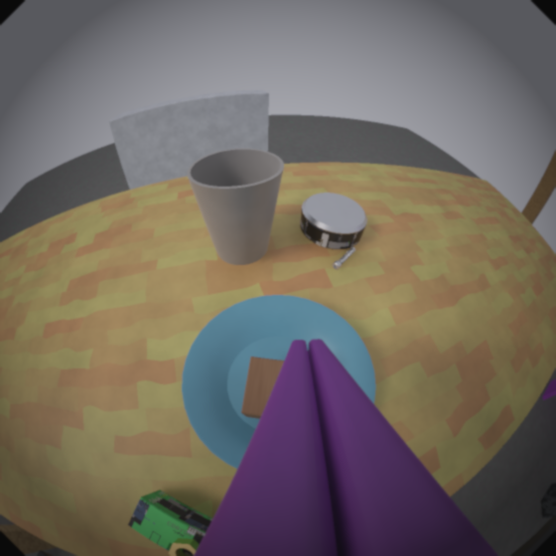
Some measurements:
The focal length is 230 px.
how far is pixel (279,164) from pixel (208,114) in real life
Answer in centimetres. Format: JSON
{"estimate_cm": 110.2}

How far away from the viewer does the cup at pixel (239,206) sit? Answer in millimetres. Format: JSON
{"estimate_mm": 185}

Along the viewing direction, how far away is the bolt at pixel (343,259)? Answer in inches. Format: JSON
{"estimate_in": 10.3}

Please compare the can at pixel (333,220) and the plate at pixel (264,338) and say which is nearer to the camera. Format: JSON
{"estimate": "plate"}

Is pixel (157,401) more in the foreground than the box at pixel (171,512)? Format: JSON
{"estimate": false}

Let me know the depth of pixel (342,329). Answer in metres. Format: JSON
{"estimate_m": 0.195}

